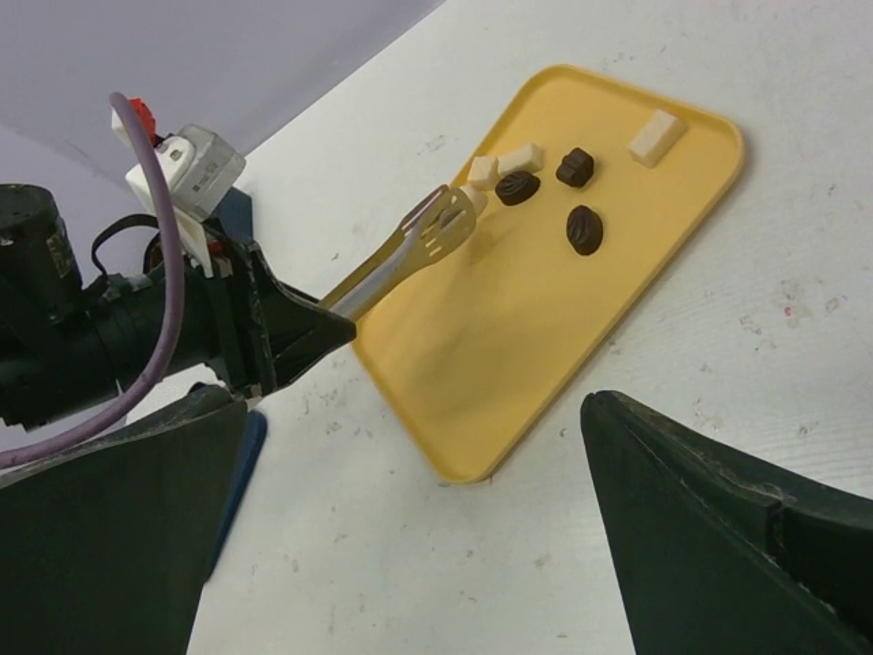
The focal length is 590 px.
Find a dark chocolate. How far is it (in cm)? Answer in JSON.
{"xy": [584, 224], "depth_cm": 41.2}
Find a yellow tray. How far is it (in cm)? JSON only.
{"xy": [479, 337], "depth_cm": 46.1}
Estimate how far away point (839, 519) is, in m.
0.067
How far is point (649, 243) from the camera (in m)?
0.388
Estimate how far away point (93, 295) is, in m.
0.307
